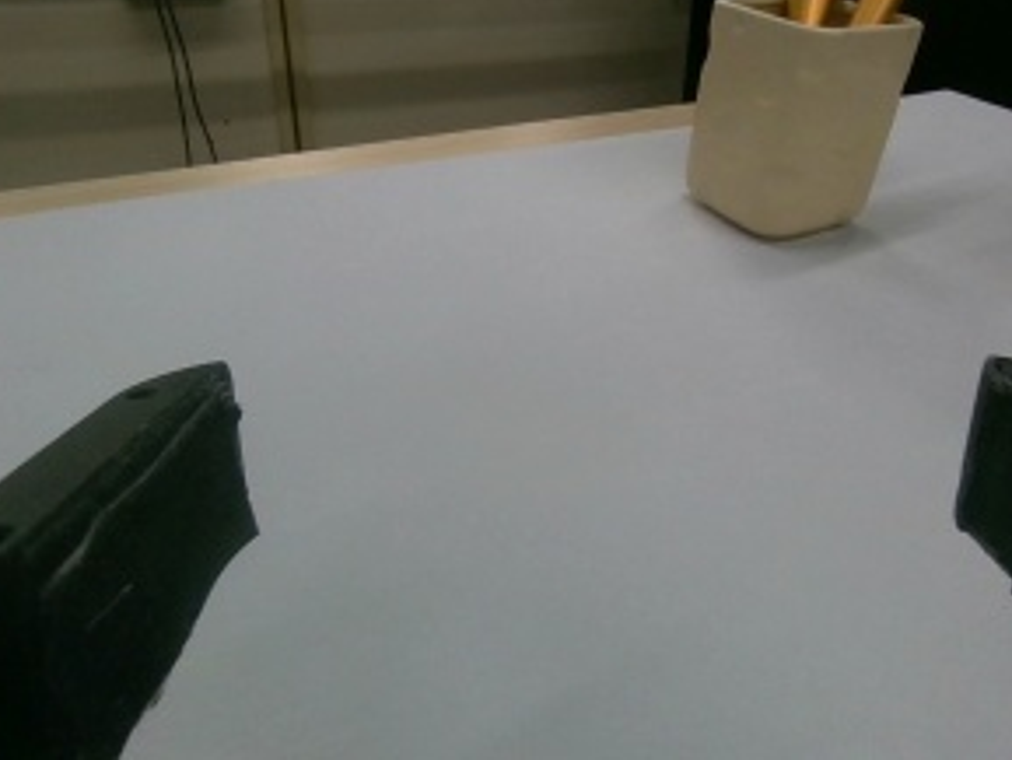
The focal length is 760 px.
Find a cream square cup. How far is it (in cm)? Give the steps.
Position in the image: (800, 85)
Edge pixels: (776, 235), (815, 28)
Apparent span = √((815 − 776)² + (235 − 28)²) = 211 px
Actual span ≈ 10.0 cm
Distance from the camera = focal length × actual span ÷ apparent span = 760 × 10.0 ÷ 211 = 36.0 cm
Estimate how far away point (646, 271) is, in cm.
36.8
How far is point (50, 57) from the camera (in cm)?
122.2
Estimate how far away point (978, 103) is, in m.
0.646
